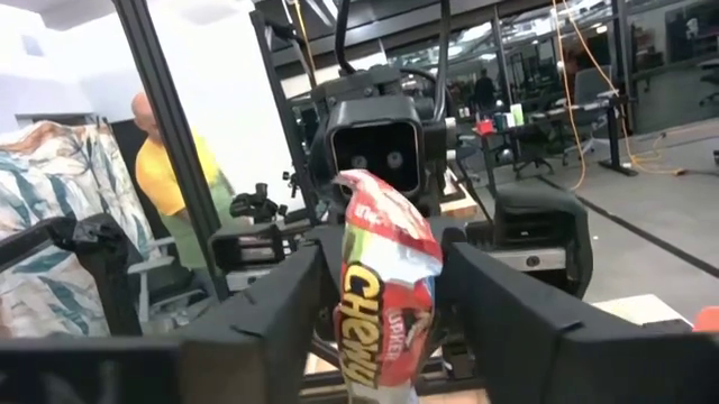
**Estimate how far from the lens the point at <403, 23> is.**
4793 mm

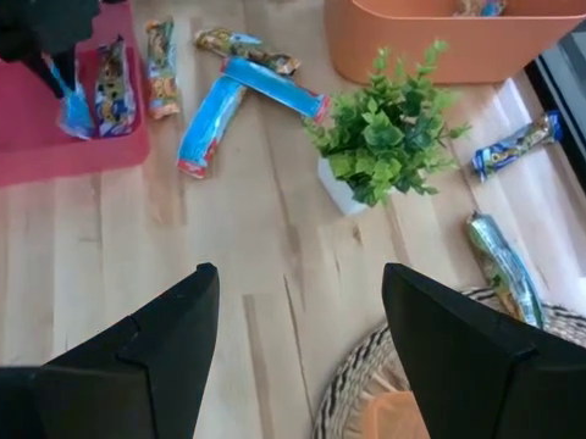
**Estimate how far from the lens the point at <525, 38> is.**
425 mm

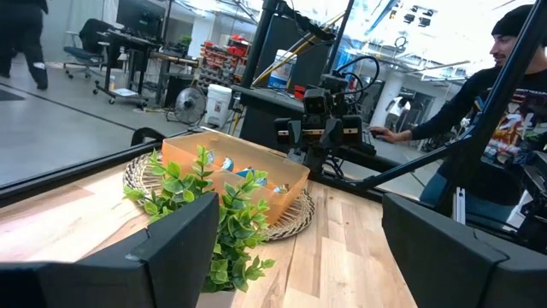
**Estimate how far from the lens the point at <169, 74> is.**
3816 mm

